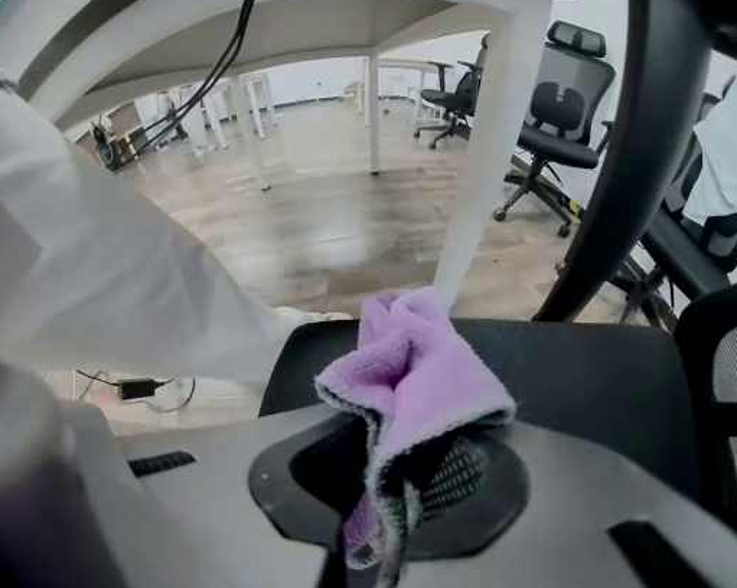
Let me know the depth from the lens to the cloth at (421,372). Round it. 9 cm.
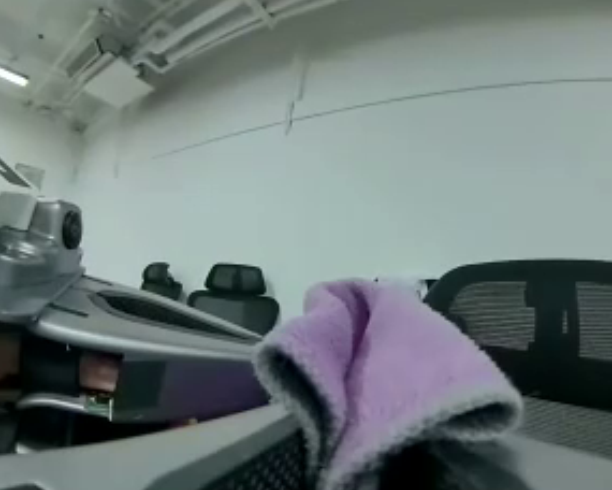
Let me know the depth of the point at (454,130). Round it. 144 cm.
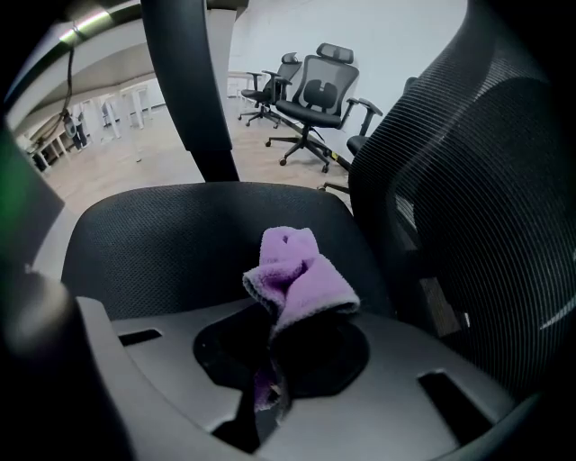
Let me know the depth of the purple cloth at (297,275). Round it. 10 cm.
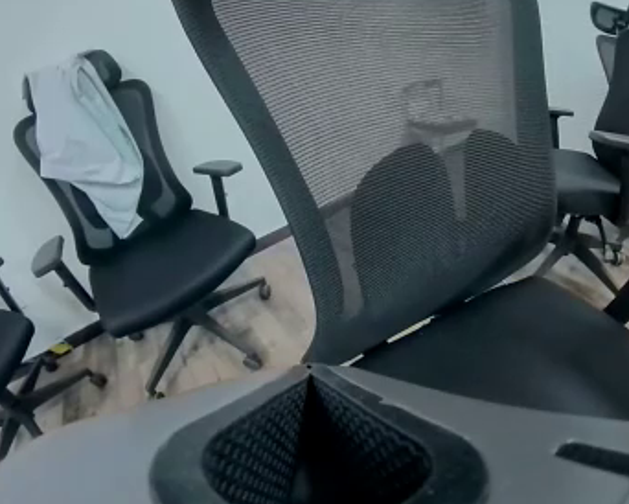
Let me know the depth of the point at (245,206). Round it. 135 cm.
